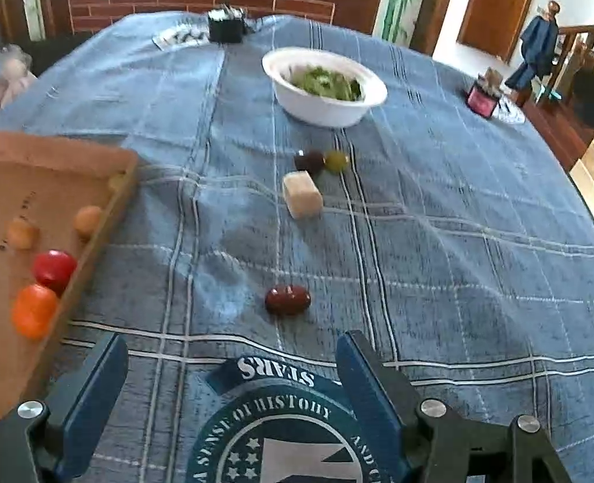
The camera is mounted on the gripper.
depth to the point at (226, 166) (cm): 33
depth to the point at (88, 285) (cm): 22
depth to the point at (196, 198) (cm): 29
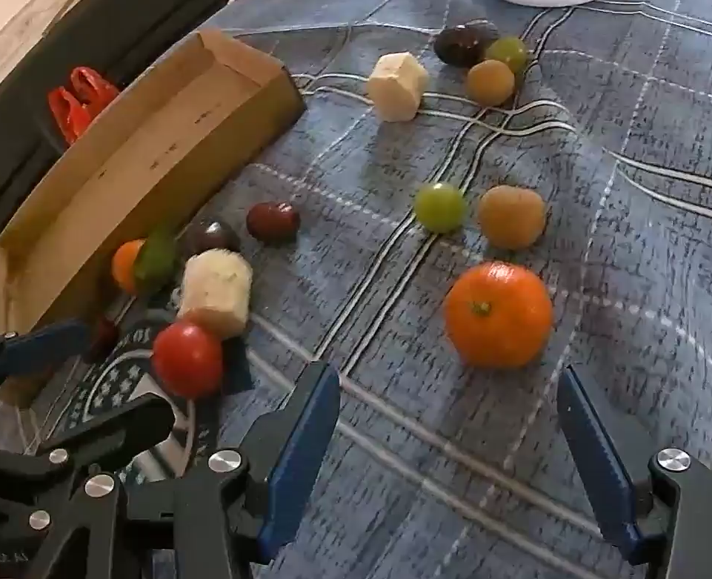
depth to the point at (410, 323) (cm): 18
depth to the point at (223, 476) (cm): 8
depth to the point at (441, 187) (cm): 19
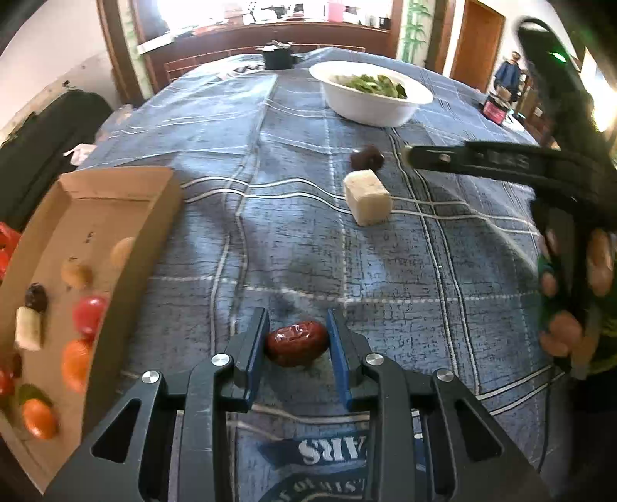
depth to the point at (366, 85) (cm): 24
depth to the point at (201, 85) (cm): 34
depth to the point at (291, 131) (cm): 23
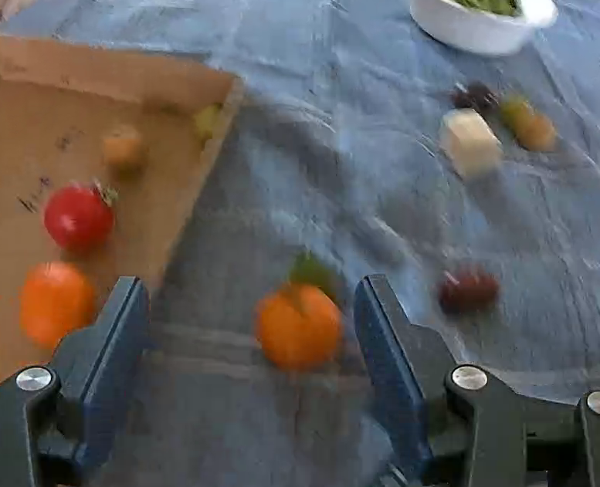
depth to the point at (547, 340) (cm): 22
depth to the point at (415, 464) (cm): 7
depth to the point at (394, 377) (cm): 9
